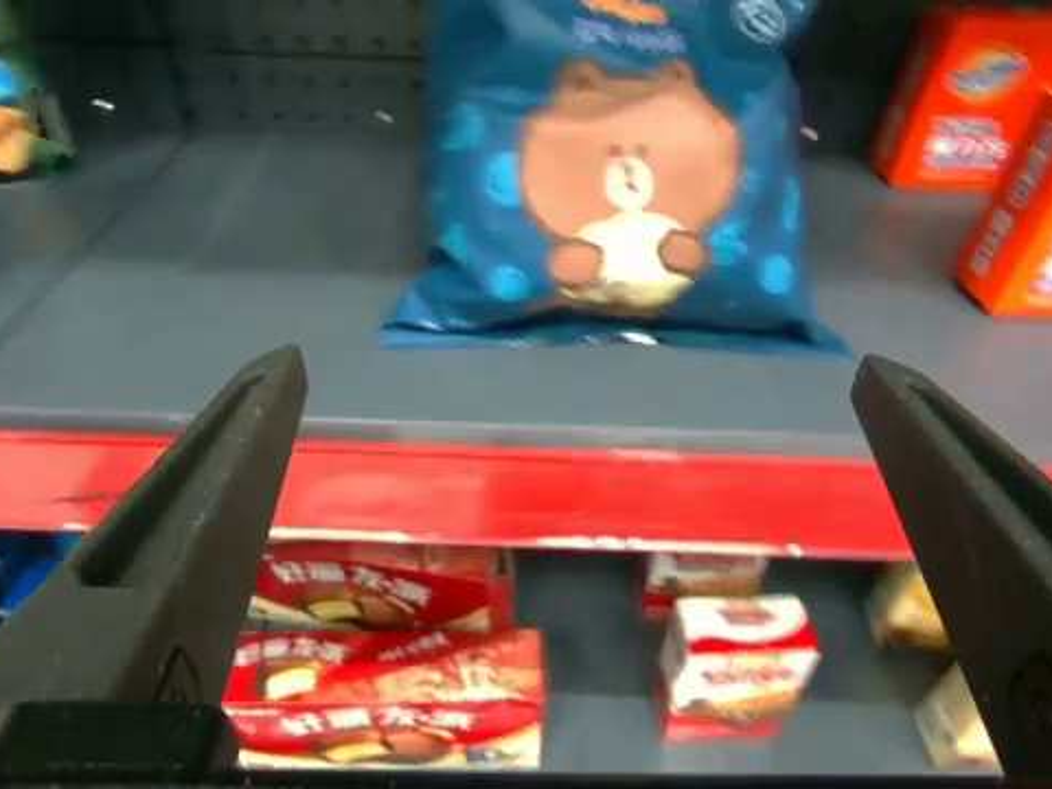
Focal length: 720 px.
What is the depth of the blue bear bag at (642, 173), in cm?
30.4
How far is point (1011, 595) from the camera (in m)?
0.08
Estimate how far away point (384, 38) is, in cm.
45.6
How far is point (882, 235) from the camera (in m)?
0.42
